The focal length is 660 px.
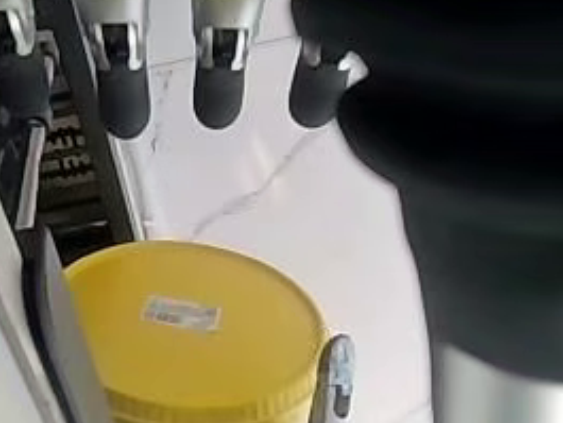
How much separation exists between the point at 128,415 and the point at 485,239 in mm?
339

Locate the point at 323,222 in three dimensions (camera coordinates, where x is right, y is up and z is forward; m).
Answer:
(0.046, -0.012, 0.764)

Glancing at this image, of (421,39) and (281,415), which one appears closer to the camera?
(421,39)

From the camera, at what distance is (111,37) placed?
5.78 inches

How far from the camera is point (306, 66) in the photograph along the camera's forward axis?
6.28 inches

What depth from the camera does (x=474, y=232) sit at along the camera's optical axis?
6.5 cm

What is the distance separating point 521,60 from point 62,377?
148 mm

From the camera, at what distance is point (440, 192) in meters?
0.062

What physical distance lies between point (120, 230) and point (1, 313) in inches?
15.26

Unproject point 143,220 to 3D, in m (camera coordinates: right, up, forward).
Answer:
(-0.153, -0.008, 0.709)

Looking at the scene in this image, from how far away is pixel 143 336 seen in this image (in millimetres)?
420

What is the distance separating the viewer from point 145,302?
17.82 inches

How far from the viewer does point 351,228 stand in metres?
0.777

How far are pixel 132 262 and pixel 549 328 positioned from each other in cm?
44.8

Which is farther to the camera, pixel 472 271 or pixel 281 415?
pixel 281 415

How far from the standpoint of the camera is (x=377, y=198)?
76.6 cm

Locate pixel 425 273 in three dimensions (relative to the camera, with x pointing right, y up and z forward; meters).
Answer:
(0.015, -0.007, 0.073)

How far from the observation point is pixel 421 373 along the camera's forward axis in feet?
2.997

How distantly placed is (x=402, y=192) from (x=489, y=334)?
0.018m
